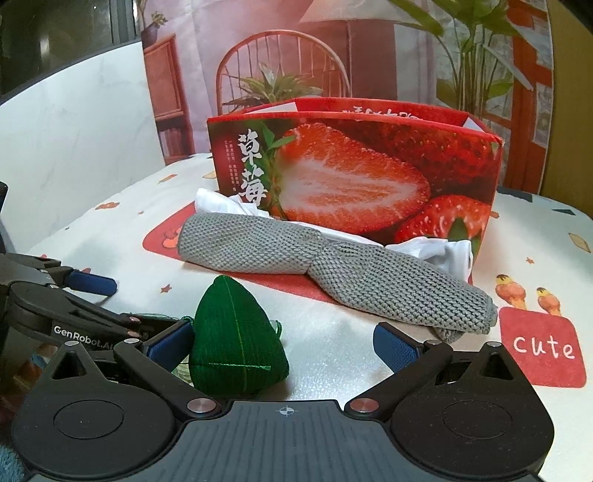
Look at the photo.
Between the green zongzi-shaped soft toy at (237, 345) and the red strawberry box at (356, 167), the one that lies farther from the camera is the red strawberry box.
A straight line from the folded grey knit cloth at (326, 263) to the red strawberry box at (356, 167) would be 9.3cm long.
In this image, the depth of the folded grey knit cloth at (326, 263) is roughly 21.9cm.
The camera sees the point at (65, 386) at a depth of 5.0cm.
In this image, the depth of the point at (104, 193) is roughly 105.0cm.
